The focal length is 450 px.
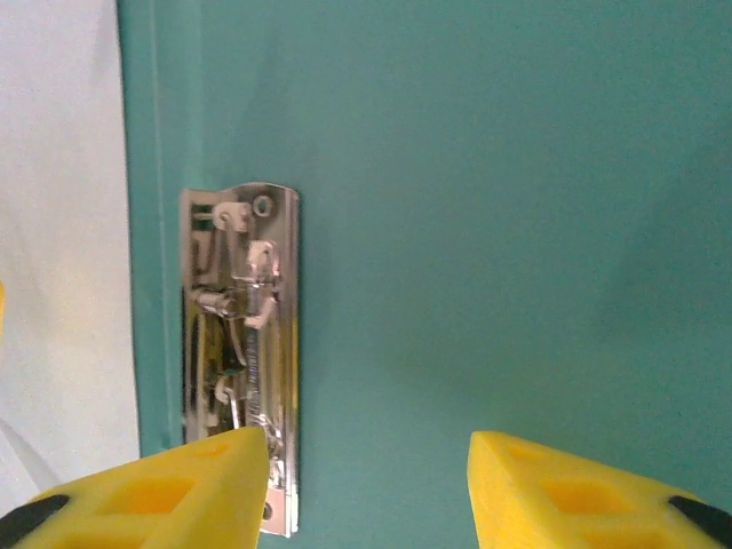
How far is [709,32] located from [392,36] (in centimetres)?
6.1

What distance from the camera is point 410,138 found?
10.5 cm

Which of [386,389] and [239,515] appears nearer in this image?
[239,515]

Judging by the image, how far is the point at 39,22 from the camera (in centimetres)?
16.3

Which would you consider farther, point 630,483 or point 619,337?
point 619,337

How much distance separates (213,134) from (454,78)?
7.2 centimetres

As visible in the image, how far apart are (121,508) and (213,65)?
0.376ft

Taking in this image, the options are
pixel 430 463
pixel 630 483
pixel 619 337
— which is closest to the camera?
pixel 630 483

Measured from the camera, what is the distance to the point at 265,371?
0.124 m

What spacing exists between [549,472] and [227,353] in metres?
0.090

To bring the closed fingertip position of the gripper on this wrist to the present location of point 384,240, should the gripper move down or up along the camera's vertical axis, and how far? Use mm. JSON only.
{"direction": "up", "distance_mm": 45}

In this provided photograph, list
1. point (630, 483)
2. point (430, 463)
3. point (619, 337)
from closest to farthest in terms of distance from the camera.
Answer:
1. point (630, 483)
2. point (619, 337)
3. point (430, 463)

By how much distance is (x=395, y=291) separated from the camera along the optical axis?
110mm

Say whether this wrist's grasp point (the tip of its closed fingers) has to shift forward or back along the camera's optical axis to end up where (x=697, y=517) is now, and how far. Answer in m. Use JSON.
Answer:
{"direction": "back", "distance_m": 0.034}

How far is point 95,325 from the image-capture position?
165mm

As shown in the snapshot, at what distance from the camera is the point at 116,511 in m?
0.063

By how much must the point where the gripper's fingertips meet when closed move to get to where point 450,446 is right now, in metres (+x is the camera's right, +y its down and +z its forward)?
(0.019, 0.004, 0.014)

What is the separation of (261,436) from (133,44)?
131mm

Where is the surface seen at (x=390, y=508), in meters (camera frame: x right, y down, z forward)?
(0.006, 0.060, 0.116)

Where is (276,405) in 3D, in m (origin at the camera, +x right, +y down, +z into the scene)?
(-0.025, 0.035, 0.125)

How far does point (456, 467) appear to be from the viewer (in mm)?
107

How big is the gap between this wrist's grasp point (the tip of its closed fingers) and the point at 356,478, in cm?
3.2

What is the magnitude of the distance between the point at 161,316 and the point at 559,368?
0.398 ft

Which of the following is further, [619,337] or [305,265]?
[305,265]

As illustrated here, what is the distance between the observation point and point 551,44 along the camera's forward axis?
0.295ft

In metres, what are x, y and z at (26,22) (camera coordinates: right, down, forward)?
(-0.126, -0.095, 0.167)

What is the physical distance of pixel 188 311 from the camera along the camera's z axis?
0.419ft
